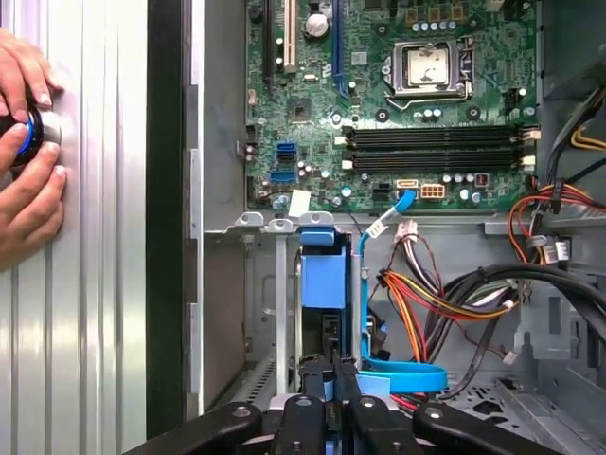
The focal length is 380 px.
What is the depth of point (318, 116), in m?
0.331
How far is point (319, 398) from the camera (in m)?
0.130
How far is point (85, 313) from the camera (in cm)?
37.8
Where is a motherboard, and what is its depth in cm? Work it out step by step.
Location: (380, 99)
Edge pixels: (246, 106), (536, 106)
Apparent size = 536 − 246 = 290 px
Real size ≈ 24.7 cm
Distance = focal length × real size / apparent size = 380 × 24.7 / 290 = 32.4 cm
